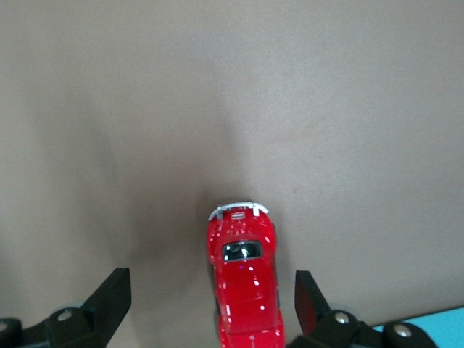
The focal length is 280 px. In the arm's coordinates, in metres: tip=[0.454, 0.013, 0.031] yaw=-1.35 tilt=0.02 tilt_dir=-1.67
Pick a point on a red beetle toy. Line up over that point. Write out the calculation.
Red beetle toy: pixel (243, 291)
Going straight down, the gripper lands at: (215, 277)
Gap right in the picture ≈ 0.015 m
Gap up in the picture ≈ 0.000 m
Picture right, in the arm's axes = (cos(yaw), sin(yaw)) = (cos(-1.35), sin(-1.35)) = (0.219, -0.976)
Picture up, in the arm's axes = (-sin(yaw), cos(yaw)) = (0.976, 0.219)
Move = gap right * picture right + gap up * picture up = 0.015 * (0.219, -0.976) + 0.000 * (0.976, 0.219) = (0.003, -0.015) m
Target = tip + move = (0.454, 0.013) + (0.003, -0.015) = (0.457, -0.002) m
Length of the move = sqrt(0.003^2 + (-0.015)^2) = 0.015 m
Lined up already (within 0.02 m)? 0.015 < 0.02, so yes
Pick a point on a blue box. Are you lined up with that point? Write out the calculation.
Blue box: pixel (435, 323)
Going straight down, the gripper lands at: (215, 277)
Gap right in the picture ≈ 0.152 m
Gap up in the picture ≈ -0.049 m
Picture right, in the arm's axes = (cos(yaw), sin(yaw)) = (cos(-1.35), sin(-1.35)) = (0.219, -0.976)
Picture up, in the arm's axes = (-sin(yaw), cos(yaw)) = (0.976, 0.219)
Move = gap right * picture right + gap up * picture up = 0.152 * (0.219, -0.976) + (-0.049) * (0.976, 0.219) = (-0.015, -0.159) m
Target = tip + move = (0.454, 0.013) + (-0.015, -0.159) = (0.439, -0.146) m
Length of the move = sqrt((-0.015)^2 + (-0.159)^2) = 0.160 m
Lined up (within 0.02 m)? 0.160 >= 0.02, so no
